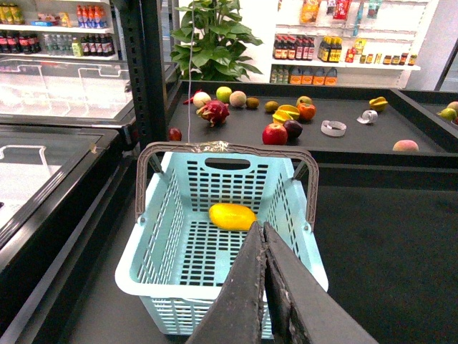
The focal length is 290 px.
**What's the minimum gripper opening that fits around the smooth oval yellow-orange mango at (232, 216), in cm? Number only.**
6.6

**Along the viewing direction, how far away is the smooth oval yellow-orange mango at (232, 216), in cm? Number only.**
70.1

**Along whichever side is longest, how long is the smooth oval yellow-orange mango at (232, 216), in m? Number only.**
0.120

